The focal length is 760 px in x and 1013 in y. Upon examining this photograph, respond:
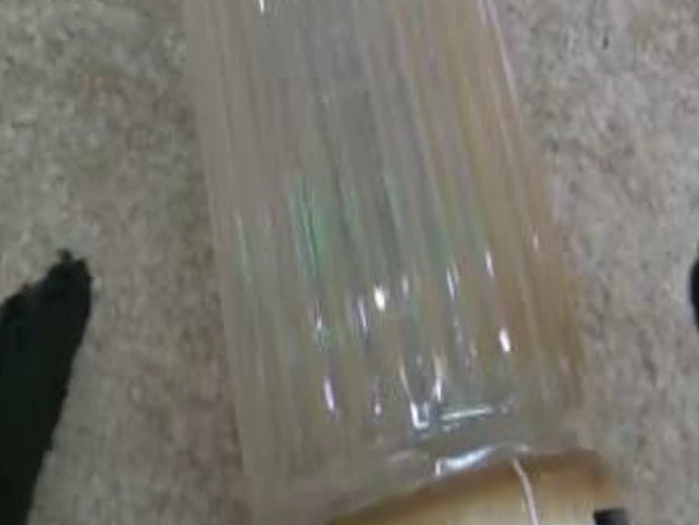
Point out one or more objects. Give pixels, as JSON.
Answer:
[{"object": "small clear bottle", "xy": [376, 198]}]

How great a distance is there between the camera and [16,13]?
149mm

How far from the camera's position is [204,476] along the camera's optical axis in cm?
13.1

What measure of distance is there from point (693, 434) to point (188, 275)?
110mm

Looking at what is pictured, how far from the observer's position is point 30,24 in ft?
0.489

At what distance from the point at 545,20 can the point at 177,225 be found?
10.1 centimetres

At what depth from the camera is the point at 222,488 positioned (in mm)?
131

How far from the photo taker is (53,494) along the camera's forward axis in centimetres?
12.4

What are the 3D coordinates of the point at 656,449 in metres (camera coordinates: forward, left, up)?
(0.160, -0.065, -0.030)

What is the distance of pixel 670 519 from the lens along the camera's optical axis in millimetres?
156

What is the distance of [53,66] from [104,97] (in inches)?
0.43

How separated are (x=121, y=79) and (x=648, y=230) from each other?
121mm

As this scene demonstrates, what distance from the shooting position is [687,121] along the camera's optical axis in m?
0.192

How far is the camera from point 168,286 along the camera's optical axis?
0.140m

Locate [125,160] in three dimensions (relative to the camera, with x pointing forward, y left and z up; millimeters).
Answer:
(146, 44, 15)
